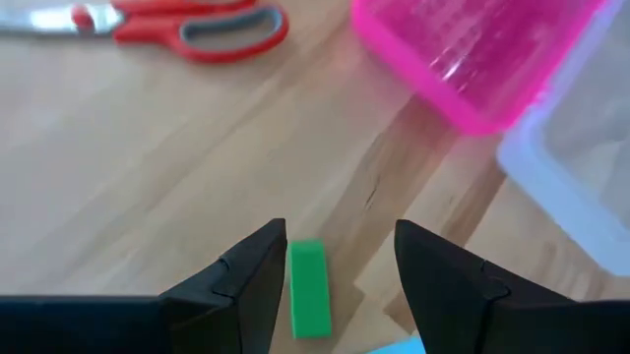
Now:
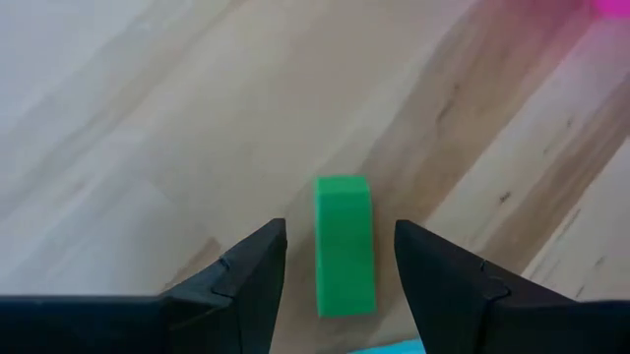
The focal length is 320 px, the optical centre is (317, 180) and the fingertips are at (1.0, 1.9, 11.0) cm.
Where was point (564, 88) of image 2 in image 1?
[445, 178]
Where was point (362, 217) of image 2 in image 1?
[320, 268]
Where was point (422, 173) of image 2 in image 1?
[358, 237]
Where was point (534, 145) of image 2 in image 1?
[429, 215]
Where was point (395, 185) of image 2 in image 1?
[341, 246]
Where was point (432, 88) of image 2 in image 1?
[363, 180]
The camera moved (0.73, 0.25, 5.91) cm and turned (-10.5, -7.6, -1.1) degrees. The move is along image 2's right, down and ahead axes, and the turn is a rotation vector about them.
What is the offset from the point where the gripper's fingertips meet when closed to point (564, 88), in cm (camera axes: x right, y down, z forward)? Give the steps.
Same point in image 1: (445, 178)
Lens distortion: small
With the camera's turn undone = (445, 178) rotated by (10.5, 7.6, 1.1) degrees = (501, 120)
Shift in x = 501 - 564 = -63 px
Pixels from centre = 501 - 317 = 184 px
Depth = (focal length * move right - pixels from centre * move ahead) / shift = (320 * 0.73 - 184 * 5.91) / (-63) = (233.6 - 1087.44) / (-63) = -853.84 / (-63) = 13.6 cm
Right of the camera ~ 10.7 cm
Down from the camera ~ -4.0 cm
Offset = (right, down, depth) - fingertips = (10.7, -4.0, 13.6) - (1.0, 1.9, 11.0) = (9.7, -5.9, 2.6) cm
Is that point where the fingertips would close? no
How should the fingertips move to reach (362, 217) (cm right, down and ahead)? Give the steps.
Same point in image 1: (320, 268)
Lens distortion: small
With the camera's turn undone = (320, 268) rotated by (10.5, 7.6, 1.1) degrees = (361, 208)
Shift in y = 208 - 217 = -9 px, too small to triangulate
Estimated depth ~ 11.5 cm
Right of the camera = (x - centre x) * depth / focal length = (362 - 317) * 11.5 / 320 = 1.6 cm
Down from the camera = (y - centre y) * depth / focal length = (217 - 180) * 11.5 / 320 = 1.3 cm
Offset = (right, down, depth) - fingertips = (1.6, 1.3, 11.5) - (1.0, 1.9, 11.0) = (0.6, -0.6, 0.5) cm
Is that point where the fingertips would close? maybe
